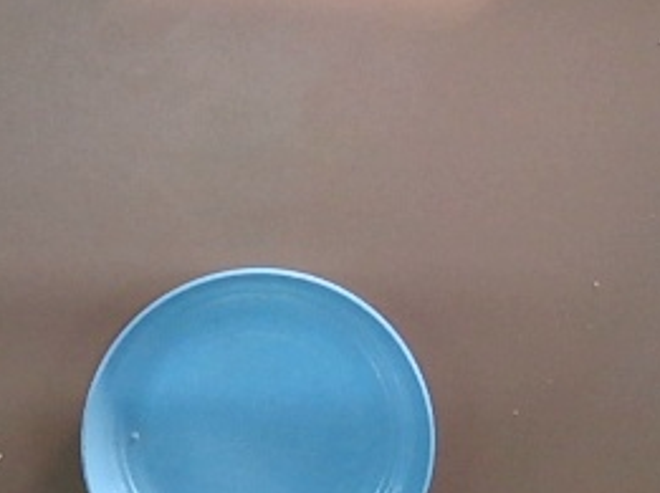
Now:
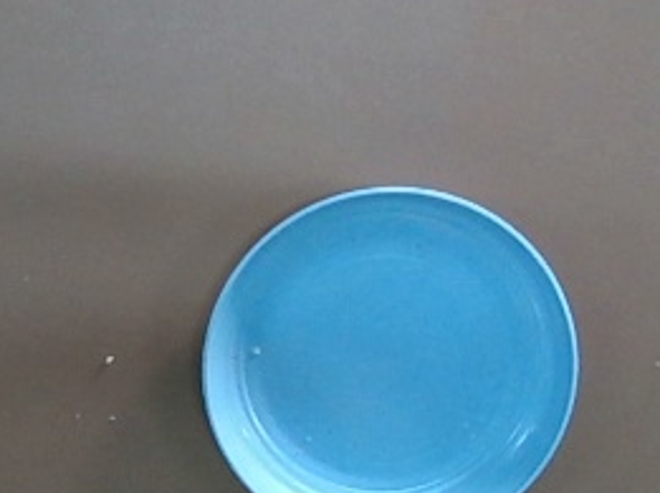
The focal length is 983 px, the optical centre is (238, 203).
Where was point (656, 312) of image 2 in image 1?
[507, 363]
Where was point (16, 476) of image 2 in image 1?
out of view
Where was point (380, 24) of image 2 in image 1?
[219, 122]
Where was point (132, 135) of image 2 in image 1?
[1, 243]
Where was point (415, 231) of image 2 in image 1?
[270, 308]
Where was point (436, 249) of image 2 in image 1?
[291, 323]
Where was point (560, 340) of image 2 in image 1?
[414, 398]
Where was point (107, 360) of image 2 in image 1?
out of view
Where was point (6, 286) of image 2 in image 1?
out of view
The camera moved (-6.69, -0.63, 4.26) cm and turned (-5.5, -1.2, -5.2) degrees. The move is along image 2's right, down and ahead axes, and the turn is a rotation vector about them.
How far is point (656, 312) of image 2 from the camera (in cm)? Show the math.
Match in image 1: (507, 363)
Lens distortion: small
Corrected for the turn = (507, 363) rotated by (5.5, 1.2, 5.2) degrees = (515, 292)
Shift in x = 515 - 656 = -141 px
Pixels from centre = 515 - 238 = 277 px
Depth = (focal length * move right - pixels from centre * move ahead) / shift = (983 * (-6.69) - 277 * 4.26) / (-141) = (-6576.27 - 1180.02) / (-141) = -7756.29 / (-141) = 55.0 cm
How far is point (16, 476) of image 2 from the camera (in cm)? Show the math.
Match in image 1: out of view, so can't triangulate
Estimated depth ≈ 54.8 cm
